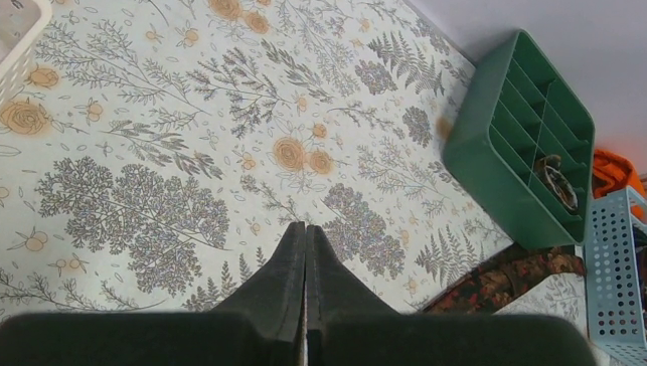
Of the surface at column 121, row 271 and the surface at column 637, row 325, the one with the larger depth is the surface at column 637, row 325.
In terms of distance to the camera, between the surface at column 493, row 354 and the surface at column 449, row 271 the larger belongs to the surface at column 449, row 271.
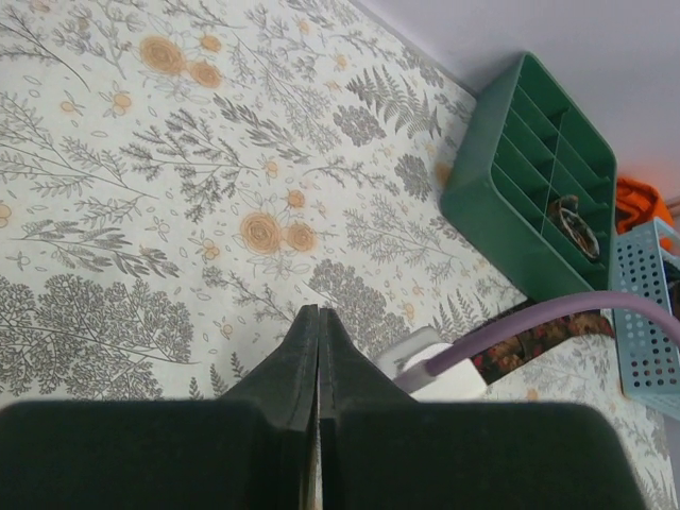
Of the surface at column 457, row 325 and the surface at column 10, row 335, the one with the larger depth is the surface at column 457, row 325.
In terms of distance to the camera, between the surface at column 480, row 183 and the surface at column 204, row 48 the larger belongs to the surface at column 480, row 183.
